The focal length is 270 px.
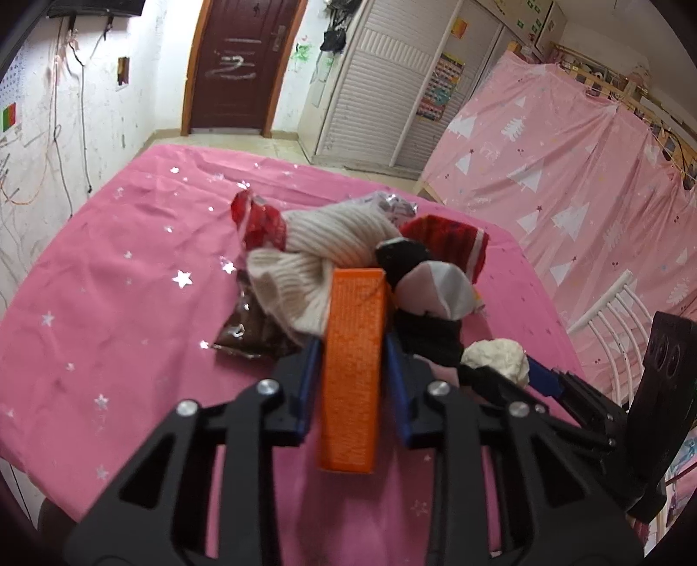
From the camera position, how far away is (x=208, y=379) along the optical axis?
0.120 meters

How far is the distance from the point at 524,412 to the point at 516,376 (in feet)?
0.307

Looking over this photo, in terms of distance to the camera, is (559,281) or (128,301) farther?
(559,281)

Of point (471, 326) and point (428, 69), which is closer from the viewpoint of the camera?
point (471, 326)

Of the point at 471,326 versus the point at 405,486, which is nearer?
the point at 405,486

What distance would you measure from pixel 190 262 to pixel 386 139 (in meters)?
2.359

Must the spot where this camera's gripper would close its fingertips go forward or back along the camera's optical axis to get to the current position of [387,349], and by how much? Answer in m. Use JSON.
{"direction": "back", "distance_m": 0.024}

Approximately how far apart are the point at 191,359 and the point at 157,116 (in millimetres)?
2721

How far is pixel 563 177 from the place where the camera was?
1064mm

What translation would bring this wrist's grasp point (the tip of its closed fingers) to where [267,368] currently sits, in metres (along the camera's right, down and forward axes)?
(-0.047, 0.017, 0.007)

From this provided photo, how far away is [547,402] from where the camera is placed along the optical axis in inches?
7.00

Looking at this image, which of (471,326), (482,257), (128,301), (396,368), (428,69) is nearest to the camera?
(396,368)

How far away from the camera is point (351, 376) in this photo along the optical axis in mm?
102

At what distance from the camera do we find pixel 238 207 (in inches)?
5.75

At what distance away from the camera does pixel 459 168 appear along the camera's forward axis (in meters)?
1.611

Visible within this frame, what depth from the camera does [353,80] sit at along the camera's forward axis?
1.635 metres

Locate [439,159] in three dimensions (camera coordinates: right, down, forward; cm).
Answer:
(62.8, -83.9, 174.8)

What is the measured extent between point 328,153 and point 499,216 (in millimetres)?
1442

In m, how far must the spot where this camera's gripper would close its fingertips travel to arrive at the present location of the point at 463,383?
0.070

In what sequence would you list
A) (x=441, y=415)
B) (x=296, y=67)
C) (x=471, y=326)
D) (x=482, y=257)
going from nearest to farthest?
(x=441, y=415) → (x=482, y=257) → (x=471, y=326) → (x=296, y=67)

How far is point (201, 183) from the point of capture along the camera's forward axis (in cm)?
23.8

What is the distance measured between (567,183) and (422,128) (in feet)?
5.049

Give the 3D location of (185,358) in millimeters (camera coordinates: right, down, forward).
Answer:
(-92, 47, 123)

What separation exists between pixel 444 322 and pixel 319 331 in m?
0.059

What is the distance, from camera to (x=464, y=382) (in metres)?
0.134

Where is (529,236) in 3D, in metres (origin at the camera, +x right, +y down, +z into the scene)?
(0.990, -0.216, 1.254)

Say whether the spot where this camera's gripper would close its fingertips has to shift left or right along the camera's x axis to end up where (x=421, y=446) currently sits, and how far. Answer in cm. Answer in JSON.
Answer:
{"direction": "right", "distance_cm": 2.0}
